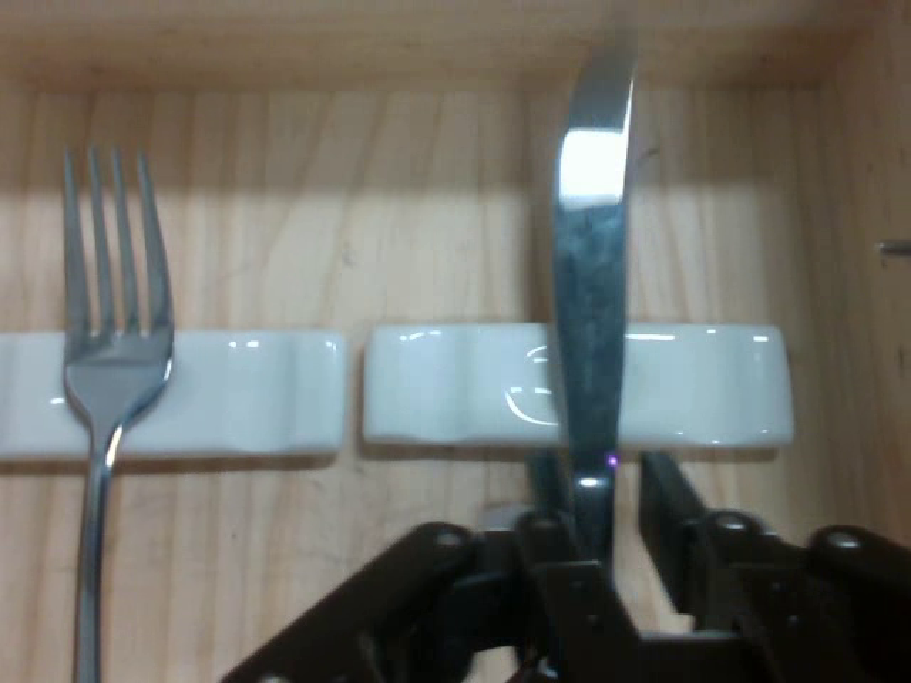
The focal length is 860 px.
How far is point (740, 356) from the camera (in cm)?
23.3
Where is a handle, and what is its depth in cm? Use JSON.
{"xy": [103, 454], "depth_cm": 22.3}
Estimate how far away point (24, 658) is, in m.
0.22
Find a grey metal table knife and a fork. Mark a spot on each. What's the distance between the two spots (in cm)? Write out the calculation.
Grey metal table knife: pixel (590, 202), depth ≈ 23.6 cm
Fork: pixel (116, 369), depth ≈ 22.5 cm
Gap in the image plane ≈ 13.3 cm
Depth gap = 23.6 − 22.5 = 1.1 cm
Total distance = √(gap in the image plane² + depth gap²) = √(13.3² + 1.1²) = 13.3 cm
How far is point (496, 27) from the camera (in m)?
0.23
